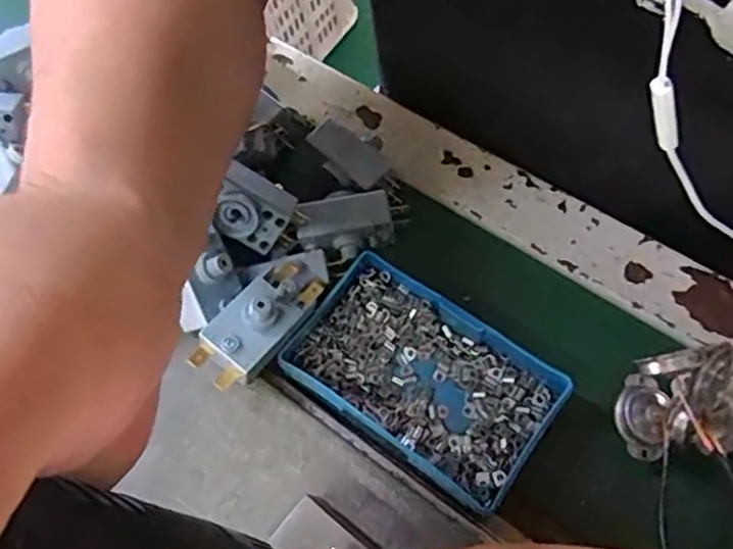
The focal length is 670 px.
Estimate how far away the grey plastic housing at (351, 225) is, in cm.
33.5
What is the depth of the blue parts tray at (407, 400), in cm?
30.6
